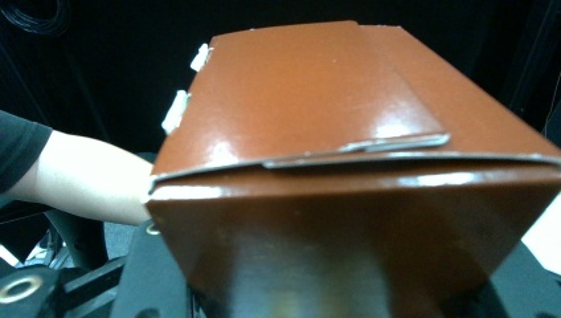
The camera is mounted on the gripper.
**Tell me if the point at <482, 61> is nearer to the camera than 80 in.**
Yes.

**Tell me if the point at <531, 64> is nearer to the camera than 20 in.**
No.

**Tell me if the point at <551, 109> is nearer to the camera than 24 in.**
No.

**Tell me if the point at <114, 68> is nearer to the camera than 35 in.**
No.

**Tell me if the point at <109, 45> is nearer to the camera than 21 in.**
No.

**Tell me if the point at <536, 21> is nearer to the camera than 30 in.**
No.

